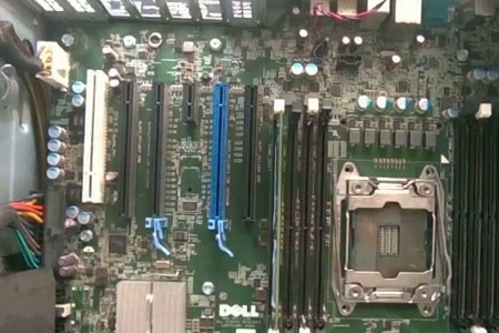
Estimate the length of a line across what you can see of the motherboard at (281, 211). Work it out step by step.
Actual size: about 26.5 cm
Edge pixels: (68, 209), (458, 214)
Size in the image = sqrt((458 - 68)^2 + (214 - 209)^2) = 390 px
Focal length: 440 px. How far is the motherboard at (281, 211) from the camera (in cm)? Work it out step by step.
Depth = focal length * actual size / size in the image = 440 * 26.5 / 390 = 29.9 cm
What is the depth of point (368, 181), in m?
0.297
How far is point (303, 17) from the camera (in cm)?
30.1
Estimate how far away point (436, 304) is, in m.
0.300
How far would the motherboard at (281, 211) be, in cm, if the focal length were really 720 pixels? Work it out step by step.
Depth = focal length * actual size / size in the image = 720 * 26.5 / 390 = 48.9 cm
